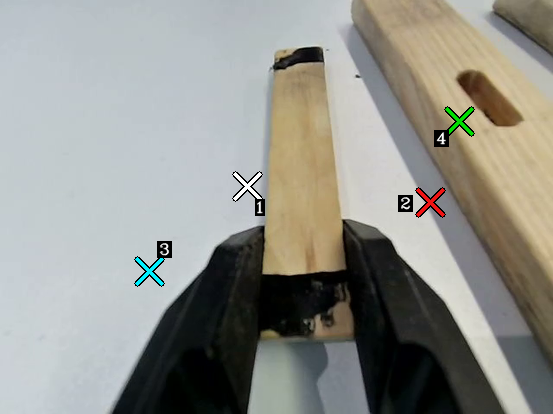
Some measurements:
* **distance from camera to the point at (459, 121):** 0.103 m
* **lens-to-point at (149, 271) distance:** 0.108 m
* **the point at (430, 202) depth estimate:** 0.112 m
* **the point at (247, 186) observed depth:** 0.125 m
